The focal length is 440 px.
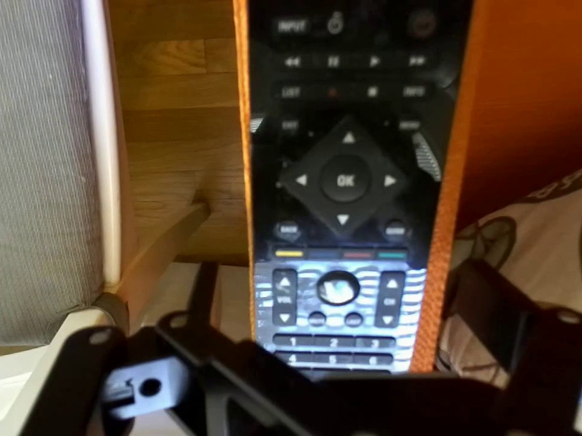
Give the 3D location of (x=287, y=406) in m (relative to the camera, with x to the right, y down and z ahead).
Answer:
(-0.001, 0.033, 0.079)

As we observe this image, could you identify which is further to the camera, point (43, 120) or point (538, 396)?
point (43, 120)

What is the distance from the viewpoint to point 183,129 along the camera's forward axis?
82.8cm

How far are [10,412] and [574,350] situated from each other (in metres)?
0.353

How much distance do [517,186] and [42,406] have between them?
356mm

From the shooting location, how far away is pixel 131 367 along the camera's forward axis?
0.342 feet

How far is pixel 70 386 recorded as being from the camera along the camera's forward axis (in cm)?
8.7

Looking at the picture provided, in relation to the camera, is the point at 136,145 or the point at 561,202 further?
the point at 136,145

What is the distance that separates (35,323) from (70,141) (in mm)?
176

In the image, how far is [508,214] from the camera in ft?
0.978

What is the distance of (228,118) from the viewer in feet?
2.689

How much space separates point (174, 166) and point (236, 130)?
0.142m

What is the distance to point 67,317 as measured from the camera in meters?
0.389

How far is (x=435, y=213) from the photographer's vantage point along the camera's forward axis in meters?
0.162

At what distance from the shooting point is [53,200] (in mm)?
358

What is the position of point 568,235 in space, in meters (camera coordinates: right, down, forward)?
(0.149, 0.009, 0.252)

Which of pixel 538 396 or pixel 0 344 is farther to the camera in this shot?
pixel 0 344

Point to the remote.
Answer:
(344, 181)
